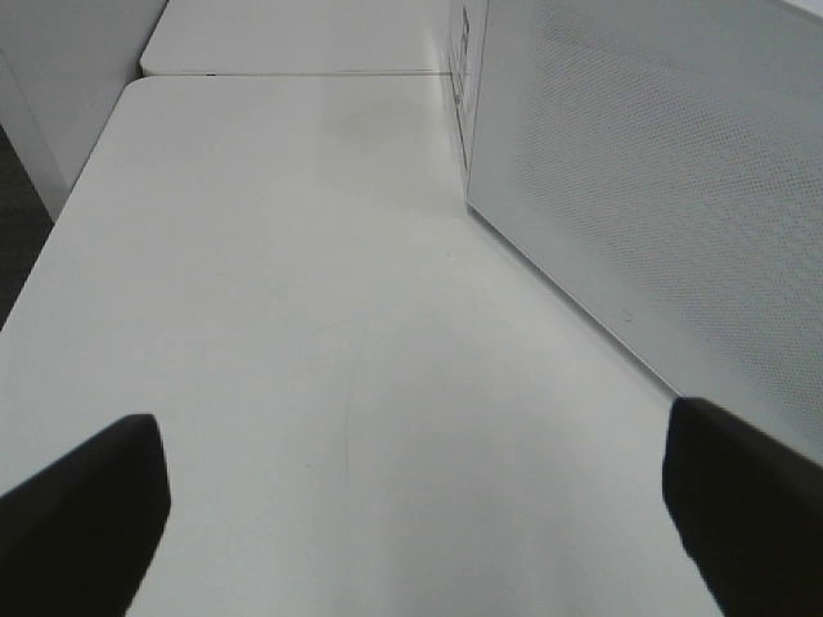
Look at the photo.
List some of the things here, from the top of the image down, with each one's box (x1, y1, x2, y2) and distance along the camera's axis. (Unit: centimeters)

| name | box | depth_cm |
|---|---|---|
| gray partition panel | [468, 0, 823, 461] | 35.2 |
| gray partition panel | [0, 0, 166, 219] | 56.2 |

